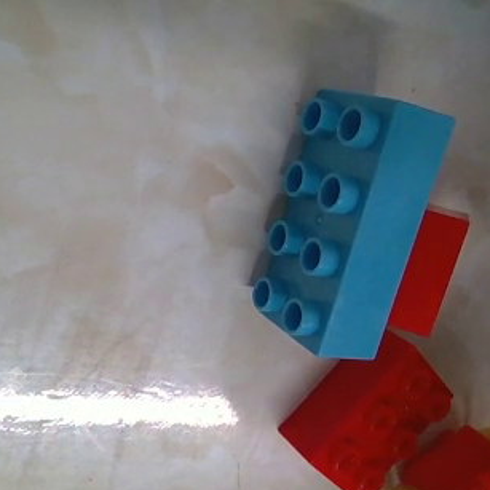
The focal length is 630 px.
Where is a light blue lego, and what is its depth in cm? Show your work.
Pixel: (353, 222)
Opposite edges: (307, 349), (385, 97)
Span in the image = sqrt((385 - 307)**2 + (349 - 97)**2) = 264 px
Real span ~ 6.3 cm
Distance from the camera = focal length * real span / span in the image = 630 * 6.3 / 264 = 15.0 cm
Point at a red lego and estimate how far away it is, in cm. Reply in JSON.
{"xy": [366, 418], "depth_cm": 19.0}
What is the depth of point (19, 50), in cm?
13.1
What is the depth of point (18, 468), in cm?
16.7
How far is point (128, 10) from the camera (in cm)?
13.7
